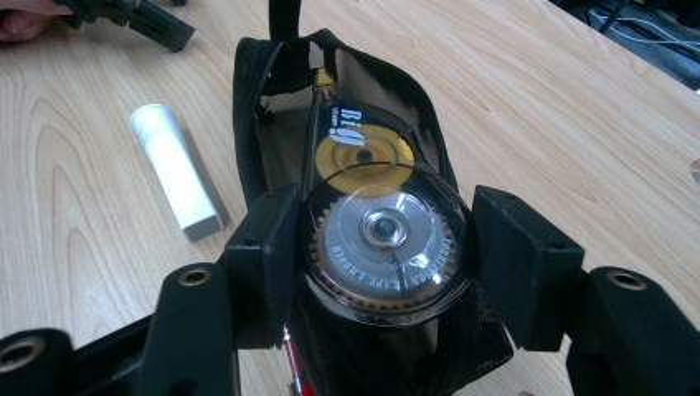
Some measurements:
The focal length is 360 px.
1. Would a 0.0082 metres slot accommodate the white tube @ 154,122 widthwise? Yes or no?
No
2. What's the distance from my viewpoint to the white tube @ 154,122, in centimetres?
21.1
